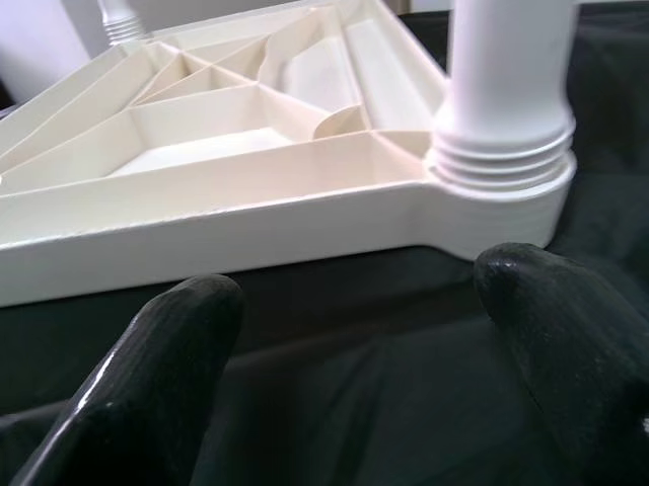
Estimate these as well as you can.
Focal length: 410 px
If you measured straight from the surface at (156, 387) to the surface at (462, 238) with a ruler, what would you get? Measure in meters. 0.11
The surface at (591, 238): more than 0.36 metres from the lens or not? no
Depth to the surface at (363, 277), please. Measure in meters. 0.15
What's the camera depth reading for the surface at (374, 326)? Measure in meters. 0.14
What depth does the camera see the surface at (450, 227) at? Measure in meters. 0.14
